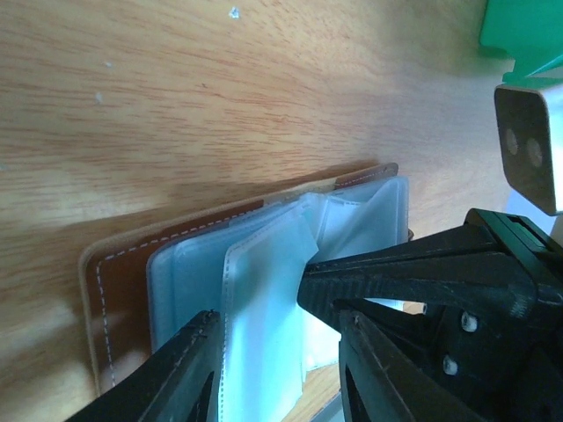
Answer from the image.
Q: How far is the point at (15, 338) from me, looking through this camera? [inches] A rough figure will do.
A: 3
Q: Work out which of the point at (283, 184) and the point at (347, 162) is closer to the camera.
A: point at (283, 184)
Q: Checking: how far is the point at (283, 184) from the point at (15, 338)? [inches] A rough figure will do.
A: 3
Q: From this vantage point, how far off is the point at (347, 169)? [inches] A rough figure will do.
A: 6
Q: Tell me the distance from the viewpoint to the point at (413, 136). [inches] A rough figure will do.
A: 8
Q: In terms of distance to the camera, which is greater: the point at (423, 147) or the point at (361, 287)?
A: point at (423, 147)
